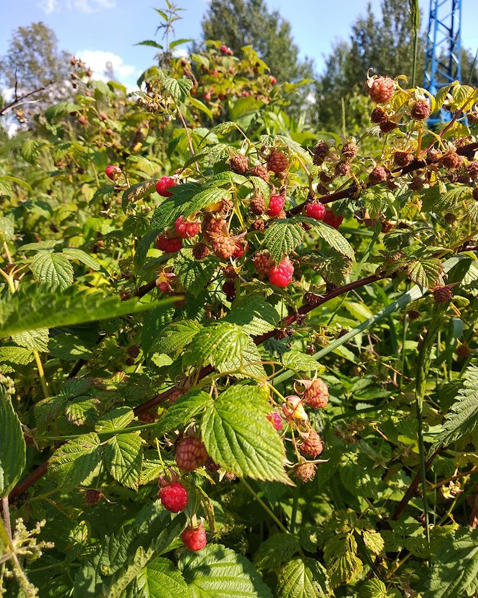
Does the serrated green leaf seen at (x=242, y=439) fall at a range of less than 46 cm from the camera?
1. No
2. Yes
2
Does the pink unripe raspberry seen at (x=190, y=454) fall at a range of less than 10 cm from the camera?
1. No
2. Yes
1
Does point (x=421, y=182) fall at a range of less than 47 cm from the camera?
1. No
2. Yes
2
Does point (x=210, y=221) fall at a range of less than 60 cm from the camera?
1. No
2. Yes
2
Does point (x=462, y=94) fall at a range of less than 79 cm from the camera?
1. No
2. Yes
2
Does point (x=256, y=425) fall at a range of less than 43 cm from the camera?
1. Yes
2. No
1
